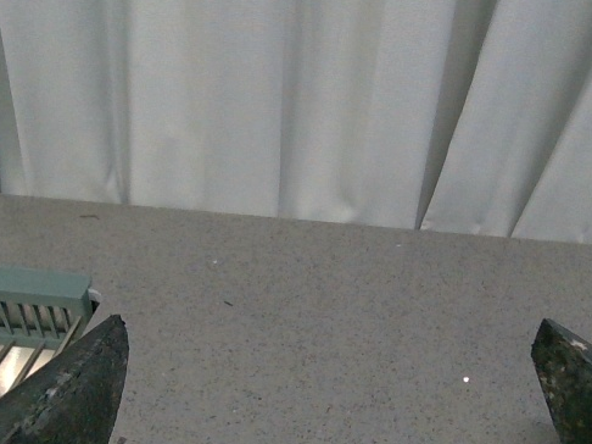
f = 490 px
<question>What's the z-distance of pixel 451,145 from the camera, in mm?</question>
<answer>595mm.</answer>
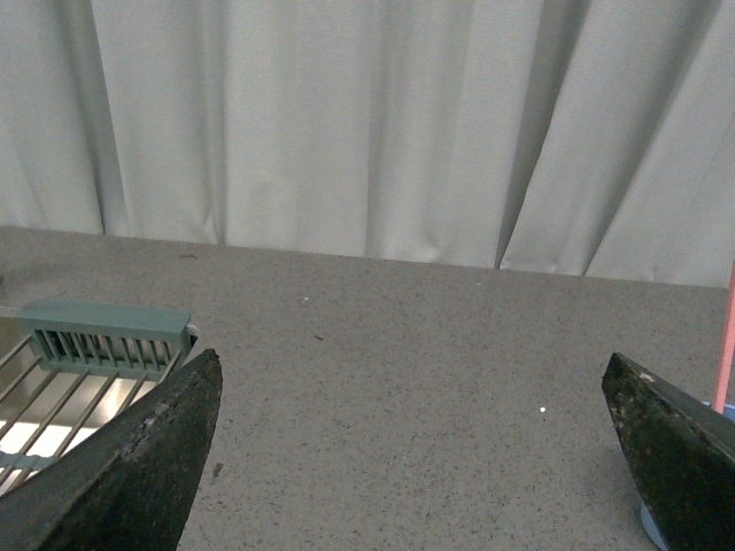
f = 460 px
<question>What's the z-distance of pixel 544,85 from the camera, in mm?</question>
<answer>535mm.</answer>
